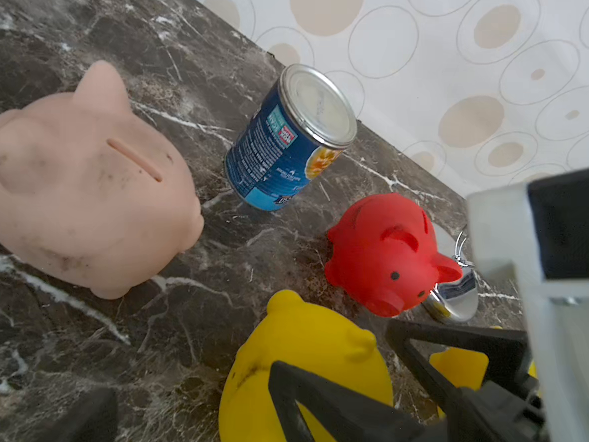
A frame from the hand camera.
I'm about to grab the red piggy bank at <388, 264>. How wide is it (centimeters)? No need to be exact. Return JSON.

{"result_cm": 11}

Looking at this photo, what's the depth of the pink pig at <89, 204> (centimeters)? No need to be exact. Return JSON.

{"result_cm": 16}

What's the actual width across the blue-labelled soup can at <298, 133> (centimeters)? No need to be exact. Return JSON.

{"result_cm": 8}

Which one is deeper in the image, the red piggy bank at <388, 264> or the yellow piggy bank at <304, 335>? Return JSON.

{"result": "red piggy bank"}

